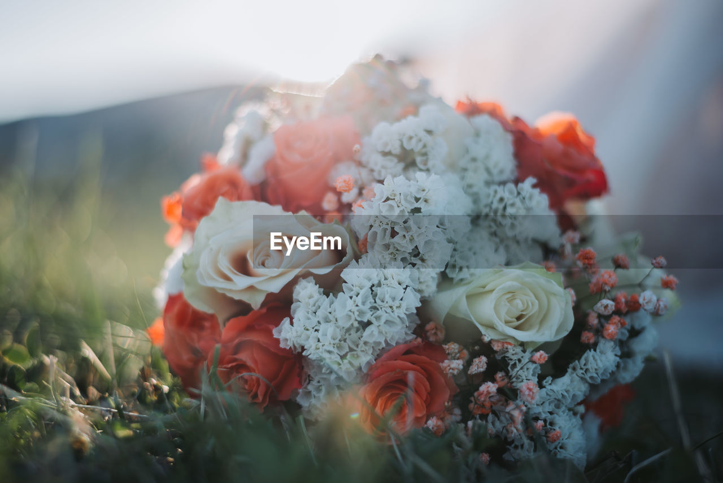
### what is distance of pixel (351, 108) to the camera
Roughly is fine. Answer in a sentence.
The distance from the camera to pixel (351, 108) is 294 mm.

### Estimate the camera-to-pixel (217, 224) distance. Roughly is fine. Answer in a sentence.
The distance between the lens and pixel (217, 224) is 254 mm.

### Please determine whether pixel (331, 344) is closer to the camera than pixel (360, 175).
yes

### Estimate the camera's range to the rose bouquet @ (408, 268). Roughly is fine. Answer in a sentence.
The distance from the camera to the rose bouquet @ (408, 268) is 237 mm.

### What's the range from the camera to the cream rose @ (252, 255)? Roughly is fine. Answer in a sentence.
In this image, the depth of the cream rose @ (252, 255) is roughly 247 mm.

